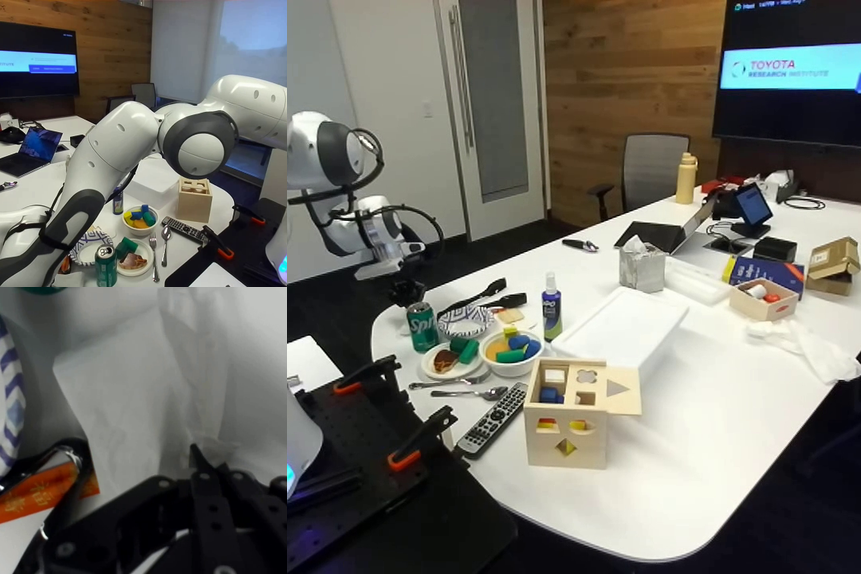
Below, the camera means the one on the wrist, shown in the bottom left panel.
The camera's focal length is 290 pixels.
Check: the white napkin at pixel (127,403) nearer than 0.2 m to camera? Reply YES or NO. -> YES
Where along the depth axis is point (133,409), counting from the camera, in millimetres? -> ~170 mm
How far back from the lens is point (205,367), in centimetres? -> ~15.7 cm
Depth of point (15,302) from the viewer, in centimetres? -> ~18.9 cm
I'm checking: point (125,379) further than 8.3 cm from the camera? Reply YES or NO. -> YES
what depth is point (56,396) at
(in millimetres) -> ~192 mm
